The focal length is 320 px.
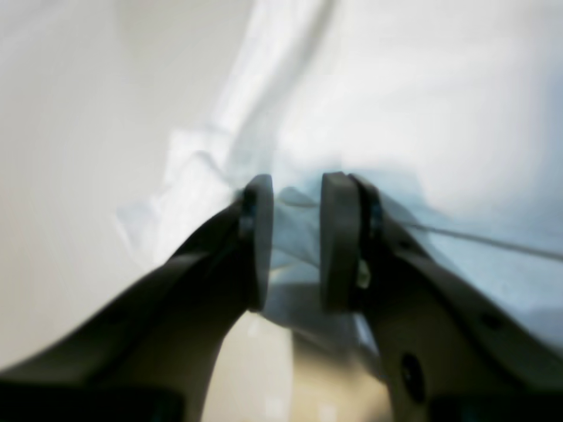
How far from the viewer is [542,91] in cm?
9.9

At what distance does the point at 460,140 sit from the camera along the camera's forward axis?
0.108m

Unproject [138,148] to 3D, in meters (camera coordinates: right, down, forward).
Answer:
(-0.074, -0.033, 0.175)

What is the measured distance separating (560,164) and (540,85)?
0.092 ft

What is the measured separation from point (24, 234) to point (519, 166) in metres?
0.257

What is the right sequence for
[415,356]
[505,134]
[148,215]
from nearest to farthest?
[415,356] → [505,134] → [148,215]

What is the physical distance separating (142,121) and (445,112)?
15.0 cm

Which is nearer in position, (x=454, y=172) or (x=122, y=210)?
(x=454, y=172)

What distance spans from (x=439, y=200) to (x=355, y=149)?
0.037m

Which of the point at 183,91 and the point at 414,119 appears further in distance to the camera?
the point at 183,91

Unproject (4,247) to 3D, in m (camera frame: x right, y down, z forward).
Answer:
(-0.170, 0.022, 0.210)

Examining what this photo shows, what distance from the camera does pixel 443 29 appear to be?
117 mm

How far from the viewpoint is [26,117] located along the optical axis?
0.739 feet

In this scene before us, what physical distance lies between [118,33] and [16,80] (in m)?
0.098

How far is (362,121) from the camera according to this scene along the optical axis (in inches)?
4.86

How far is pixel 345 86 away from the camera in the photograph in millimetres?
128

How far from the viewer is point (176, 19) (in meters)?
0.180

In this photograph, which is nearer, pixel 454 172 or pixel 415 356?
pixel 415 356

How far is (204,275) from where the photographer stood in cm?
7.7

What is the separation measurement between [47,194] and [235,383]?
0.160 m

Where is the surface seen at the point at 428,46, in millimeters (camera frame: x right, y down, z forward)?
(57, -63, 118)

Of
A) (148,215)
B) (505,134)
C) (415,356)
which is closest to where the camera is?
(415,356)

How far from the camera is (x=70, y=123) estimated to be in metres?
0.204
